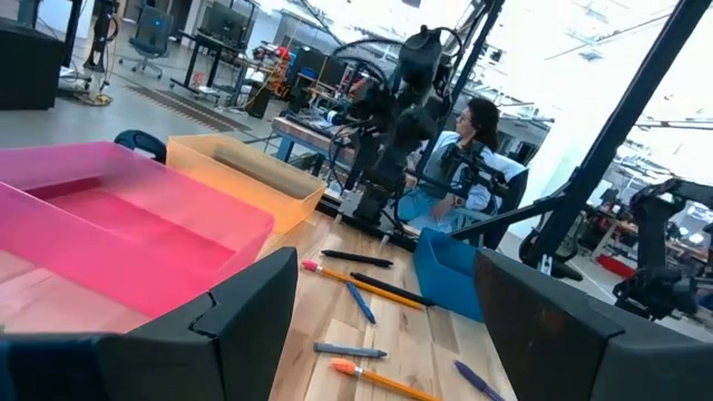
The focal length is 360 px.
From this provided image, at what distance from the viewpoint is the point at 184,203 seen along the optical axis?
0.49 meters

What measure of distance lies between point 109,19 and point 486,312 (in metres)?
4.74

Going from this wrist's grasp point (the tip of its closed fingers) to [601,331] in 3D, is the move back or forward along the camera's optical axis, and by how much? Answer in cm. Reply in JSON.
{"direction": "back", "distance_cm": 4.9}

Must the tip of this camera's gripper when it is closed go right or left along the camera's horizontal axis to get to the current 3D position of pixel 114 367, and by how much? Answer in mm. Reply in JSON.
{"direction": "left", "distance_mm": 34}

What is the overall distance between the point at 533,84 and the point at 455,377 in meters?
4.63

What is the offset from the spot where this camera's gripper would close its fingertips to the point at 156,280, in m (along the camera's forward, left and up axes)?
(0.203, 0.186, -0.047)

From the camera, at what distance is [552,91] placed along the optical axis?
14.026 feet

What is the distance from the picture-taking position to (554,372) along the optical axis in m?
0.07

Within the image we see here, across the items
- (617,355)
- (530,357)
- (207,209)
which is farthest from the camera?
(207,209)

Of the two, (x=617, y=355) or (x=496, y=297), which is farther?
(x=496, y=297)

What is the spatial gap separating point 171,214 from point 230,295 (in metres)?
0.48

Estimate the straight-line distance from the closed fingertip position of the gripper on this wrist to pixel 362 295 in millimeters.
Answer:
428

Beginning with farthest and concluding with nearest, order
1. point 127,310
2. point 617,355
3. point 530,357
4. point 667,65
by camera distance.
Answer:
point 667,65 → point 127,310 → point 530,357 → point 617,355

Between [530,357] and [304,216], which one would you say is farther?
[304,216]

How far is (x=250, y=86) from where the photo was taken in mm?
4665

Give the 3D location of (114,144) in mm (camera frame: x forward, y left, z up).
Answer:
(481, 329, 80)

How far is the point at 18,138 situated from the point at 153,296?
2.90 metres

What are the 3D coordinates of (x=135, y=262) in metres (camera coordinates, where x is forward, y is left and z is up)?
(0.308, 0.192, -0.050)

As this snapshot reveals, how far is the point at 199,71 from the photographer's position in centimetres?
464.1

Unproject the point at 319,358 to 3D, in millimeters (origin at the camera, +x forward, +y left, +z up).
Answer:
(369, 41, -158)

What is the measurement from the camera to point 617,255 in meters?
4.11

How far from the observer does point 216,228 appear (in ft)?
1.60

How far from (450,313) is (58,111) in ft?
12.00

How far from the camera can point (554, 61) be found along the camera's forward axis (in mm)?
4189

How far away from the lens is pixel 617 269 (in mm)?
4081

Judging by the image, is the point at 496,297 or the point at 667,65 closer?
the point at 496,297

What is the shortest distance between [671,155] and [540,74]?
5.354 feet
